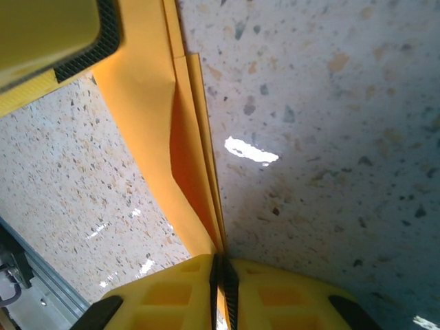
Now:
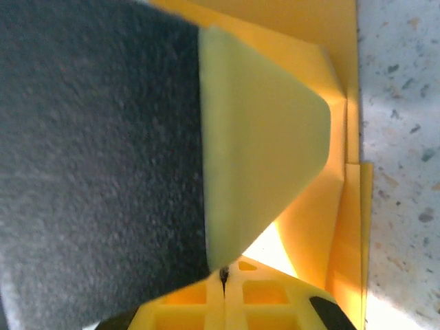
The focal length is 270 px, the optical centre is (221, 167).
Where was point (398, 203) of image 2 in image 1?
[225, 98]
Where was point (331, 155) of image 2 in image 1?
[157, 52]
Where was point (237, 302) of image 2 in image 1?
moved
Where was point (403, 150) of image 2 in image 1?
[219, 30]
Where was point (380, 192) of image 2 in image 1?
[209, 89]
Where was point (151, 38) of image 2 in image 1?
moved
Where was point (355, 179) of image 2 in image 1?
[185, 76]
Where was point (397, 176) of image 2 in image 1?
[219, 65]
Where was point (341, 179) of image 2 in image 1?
[173, 80]
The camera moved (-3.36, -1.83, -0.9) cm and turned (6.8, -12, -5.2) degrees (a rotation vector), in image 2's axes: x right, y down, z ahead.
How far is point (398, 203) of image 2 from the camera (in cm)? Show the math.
Same point in image 1: (225, 98)
Lens distortion: small
Without the rotation = (225, 98) rotated by (-6.8, 12, 5.2) degrees = (287, 133)
Disparity in x = 287 - 398 = -111 px
Pixels from centre = 287 - 221 = 66 px
Depth = (focal length · move right - pixels from centre · move ahead) / disparity = (270 · (-3.36) - 66 · (-0.9)) / (-111) = (-907.2 - (-59.4)) / (-111) = -847.8 / (-111) = 7.6 cm
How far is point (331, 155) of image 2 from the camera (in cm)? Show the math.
Same point in image 1: (157, 52)
Lens distortion: small
Without the rotation = (157, 52) rotated by (-6.8, 12, 5.2) degrees = (225, 88)
Disparity in x = 225 - 331 = -106 px
Pixels from centre = 225 - 221 = 4 px
Depth = (focal length · move right - pixels from centre · move ahead) / disparity = (270 · (-3.36) - 4 · (-0.9)) / (-106) = (-907.2 - (-3.6)) / (-106) = -903.6 / (-106) = 8.5 cm
